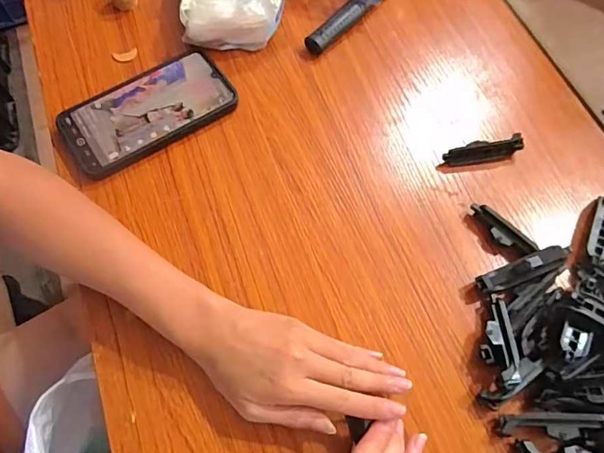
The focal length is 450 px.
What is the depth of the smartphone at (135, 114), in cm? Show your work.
Edge pixels: (67, 152), (223, 74)
Actual span across the line of sight ≈ 16.9 cm
Span in the image = √((223 - 67)² + (152 - 74)²) = 174 px
Distance = focal length × actual span / span in the image = 450 × 16.9 / 174 = 43.7 cm
